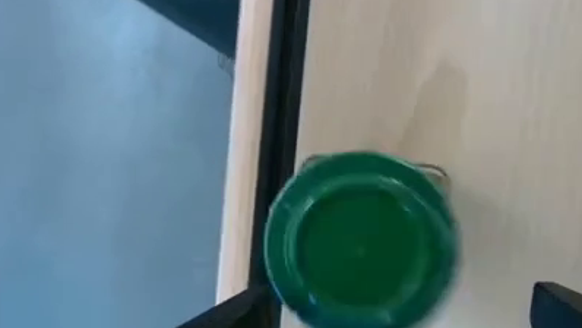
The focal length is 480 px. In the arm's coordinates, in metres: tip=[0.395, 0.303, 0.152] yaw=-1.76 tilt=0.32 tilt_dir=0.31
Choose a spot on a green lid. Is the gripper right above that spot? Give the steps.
Green lid: at (360, 230)
Spot straight below the gripper: (402, 303)
Gap right in the picture ≈ -0.009 m
Gap up in the picture ≈ 0.018 m
Picture right, in the arm's axes = (cos(yaw), sin(yaw)) = (cos(-1.76), sin(-1.76)) = (-0.188, -0.982)
Picture up, in the arm's axes = (-sin(yaw), cos(yaw)) = (0.982, -0.188)
Move = gap right · picture right + gap up · picture up = -0.009 · (-0.188, -0.982) + 0.018 · (0.982, -0.188) = (0.019, 0.005) m
Goal = tip + move = (0.395, 0.303) + (0.019, 0.005) = (0.414, 0.308) m
Distance to move = √(0.019² + 0.005²) = 0.01965 m
Lined up (within 0.02 m)? 0.01965 < 0.02, so yes
